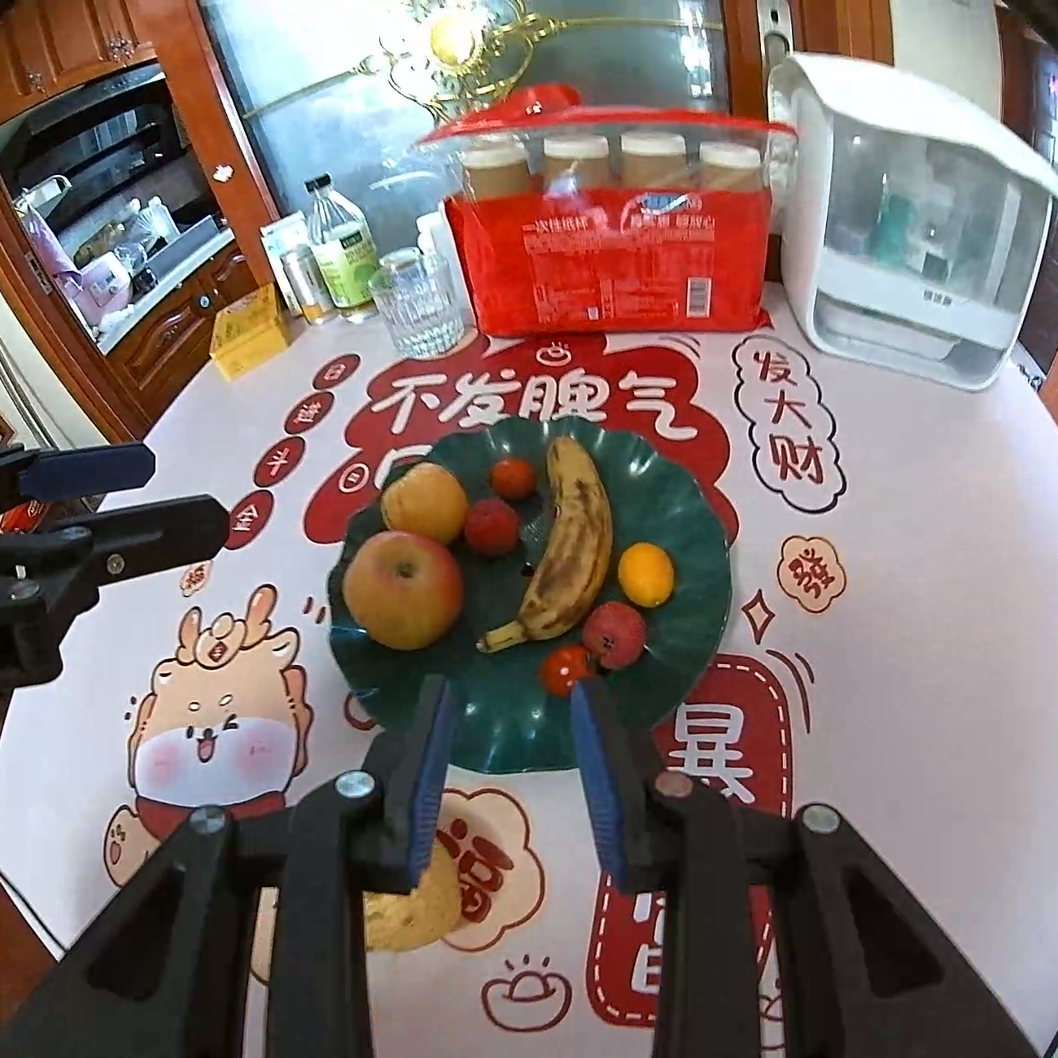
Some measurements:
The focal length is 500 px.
A person stands opposite the camera, facing it. Is 'reach left from the banana' the right advice for getting the apple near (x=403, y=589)? No.
Suppose a calibration error shifted a marker from the small red tomato near (x=574, y=655) to the apple. In which direction is the shift, left or right? Left.
